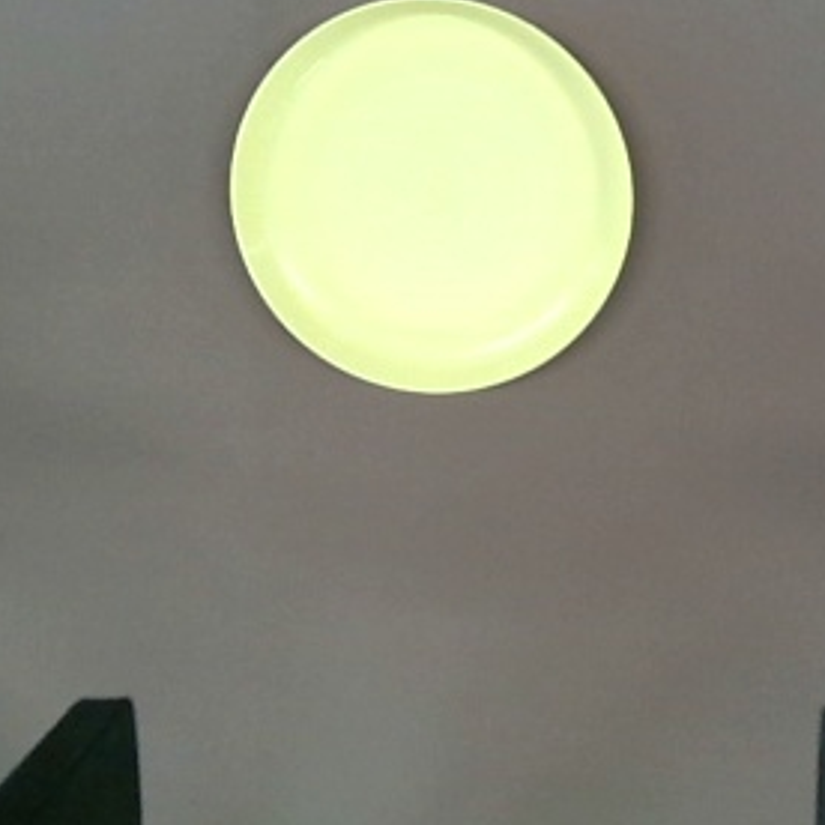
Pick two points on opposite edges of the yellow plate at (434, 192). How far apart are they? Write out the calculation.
True span ≈ 18.6 cm
Opposite edges: (231, 194), (632, 194)
Span in the image = 632 - 231 = 401 px
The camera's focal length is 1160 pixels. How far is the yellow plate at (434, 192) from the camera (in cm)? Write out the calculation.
Distance from the camera = focal length × true span / span in the image = 1160 × 18.6 / 401 = 53.8 cm
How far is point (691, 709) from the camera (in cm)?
61.7
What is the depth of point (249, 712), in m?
0.620
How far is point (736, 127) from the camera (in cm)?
53.7
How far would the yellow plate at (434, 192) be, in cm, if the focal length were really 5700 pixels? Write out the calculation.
Distance from the camera = focal length × true span / span in the image = 5700 × 18.6 / 401 = 264.4 cm
